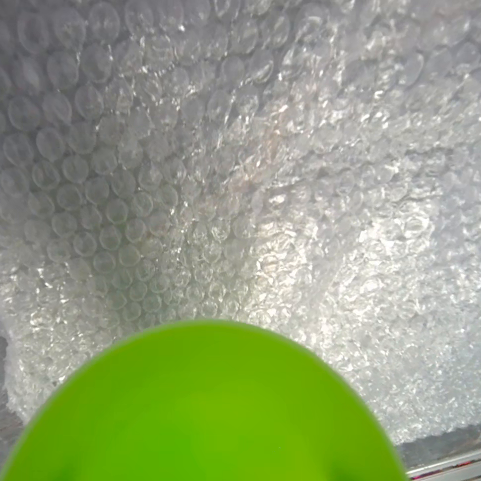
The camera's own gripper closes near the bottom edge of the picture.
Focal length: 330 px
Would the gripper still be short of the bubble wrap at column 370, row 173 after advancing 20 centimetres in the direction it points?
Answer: No
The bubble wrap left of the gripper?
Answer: No
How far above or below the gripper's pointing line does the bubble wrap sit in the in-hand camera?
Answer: Up: 6.2 centimetres
